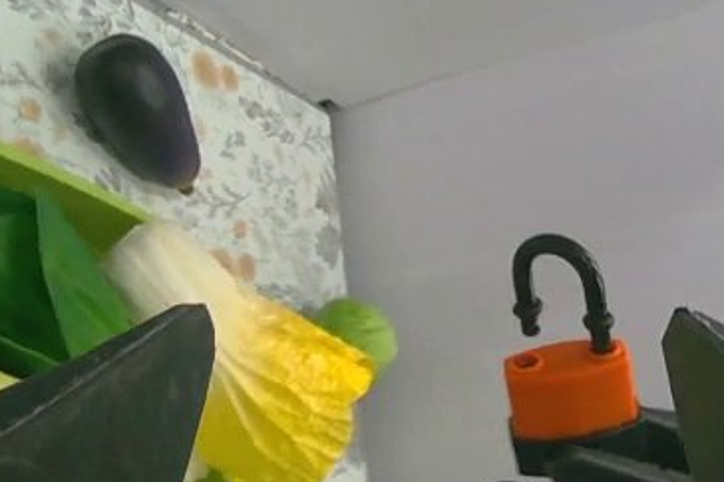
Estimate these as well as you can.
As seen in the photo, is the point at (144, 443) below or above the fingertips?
Below.
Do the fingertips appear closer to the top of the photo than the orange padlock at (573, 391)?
Yes.
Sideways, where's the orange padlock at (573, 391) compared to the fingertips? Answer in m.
0.042 metres to the right.
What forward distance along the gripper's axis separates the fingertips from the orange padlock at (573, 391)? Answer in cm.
4.0 centimetres.
